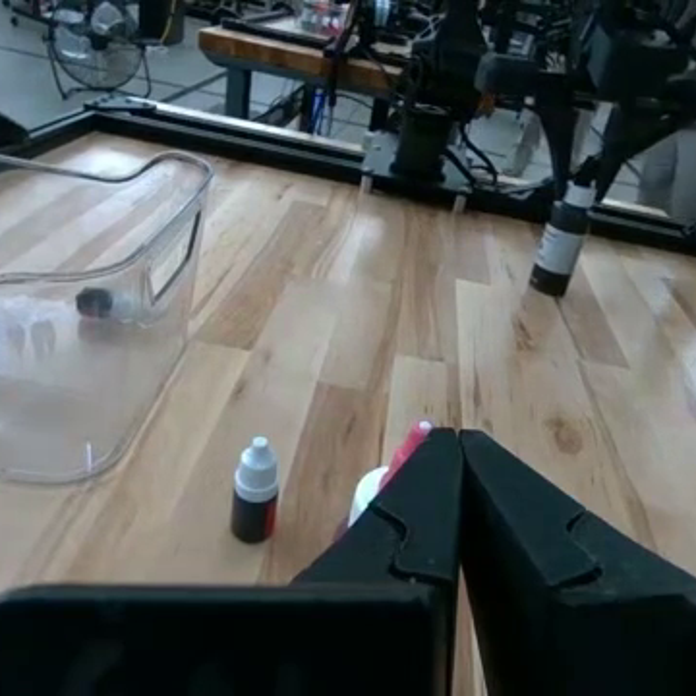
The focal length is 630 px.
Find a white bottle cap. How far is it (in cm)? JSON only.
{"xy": [256, 482], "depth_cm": 25.5}
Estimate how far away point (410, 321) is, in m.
0.47
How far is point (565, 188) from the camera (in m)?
0.52
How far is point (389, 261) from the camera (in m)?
0.55
